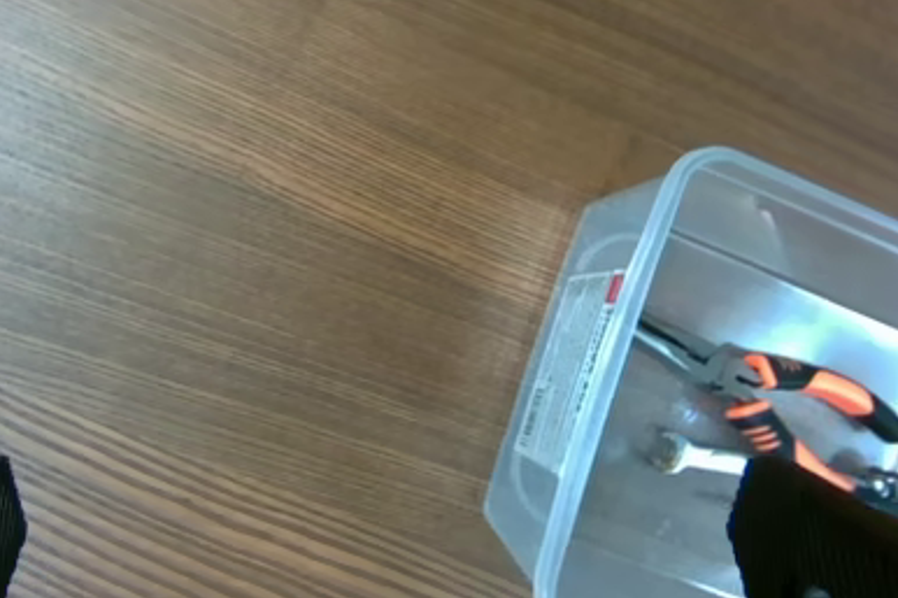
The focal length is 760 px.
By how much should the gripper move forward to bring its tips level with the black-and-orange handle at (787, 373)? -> 22.6 cm
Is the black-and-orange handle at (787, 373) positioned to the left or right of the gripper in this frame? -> right
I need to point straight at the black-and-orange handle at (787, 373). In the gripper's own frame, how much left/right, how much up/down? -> right 19.7 cm, down 15.4 cm
